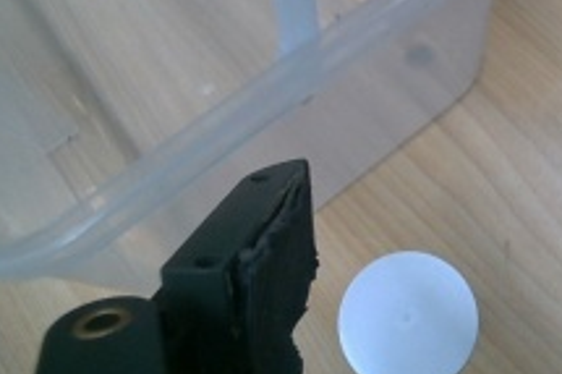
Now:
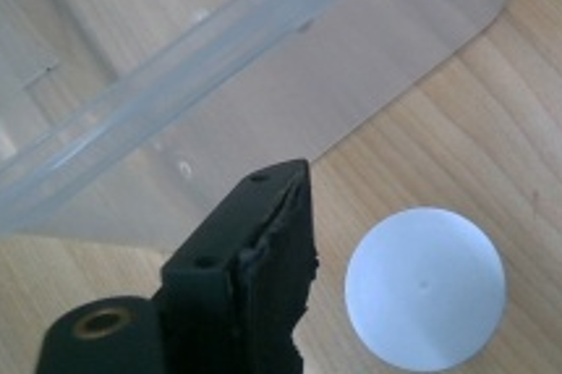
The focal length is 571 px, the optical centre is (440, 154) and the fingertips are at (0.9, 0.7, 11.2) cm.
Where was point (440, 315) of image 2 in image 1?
[421, 342]
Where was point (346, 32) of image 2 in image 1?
[340, 103]
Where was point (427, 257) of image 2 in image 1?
[409, 294]
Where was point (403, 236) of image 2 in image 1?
[388, 277]
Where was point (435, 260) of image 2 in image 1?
[417, 296]
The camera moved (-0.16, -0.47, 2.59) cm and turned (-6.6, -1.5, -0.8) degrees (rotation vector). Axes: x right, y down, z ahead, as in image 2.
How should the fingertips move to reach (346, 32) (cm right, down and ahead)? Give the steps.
Same point in image 1: (340, 103)
Lens distortion: small
Corrected for the turn = (340, 103) rotated by (6.6, 1.5, 0.8) degrees = (355, 35)
Disparity in x = 355 - 346 = 9 px, too small to triangulate
Depth by eye ~ 14.6 cm
Right of the camera = (x - centre x) * depth / focal length = (346 - 440) * 14.6 / 571 = -2.4 cm
Down from the camera = (y - centre y) * depth / focal length = (32 - 154) * 14.6 / 571 = -3.1 cm
Offset = (right, down, depth) - fingertips = (-2.4, -3.1, 14.6) - (0.9, 0.7, 11.2) = (-3.3, -3.8, 3.4) cm
Would closing now pinch that exact spot? no
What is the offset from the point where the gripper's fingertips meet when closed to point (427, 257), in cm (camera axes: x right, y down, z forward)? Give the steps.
Same point in image 1: (409, 294)
Lens distortion: small
Corrected for the turn = (409, 294) rotated by (6.6, 1.5, 0.8) degrees = (423, 225)
Disparity in y = 225 - 257 = -32 px
Pixels from centre = 225 - 154 = 71 px
Depth = (focal length * move down - pixels from centre * move ahead) / disparity = (571 * (-0.47) - 71 * 2.59) / (-32) = (-268.37 - 183.89) / (-32) = -452.26 / (-32) = 14.1 cm
Right of the camera = (x - centre x) * depth / focal length = (427 - 440) * 14.1 / 571 = -0.3 cm
Down from the camera = (y - centre y) * depth / focal length = (257 - 154) * 14.1 / 571 = 2.5 cm
Offset = (right, down, depth) - fingertips = (-0.3, 2.5, 14.1) - (0.9, 0.7, 11.2) = (-1.2, 1.8, 2.9) cm
Would closing now pinch that exact spot? no
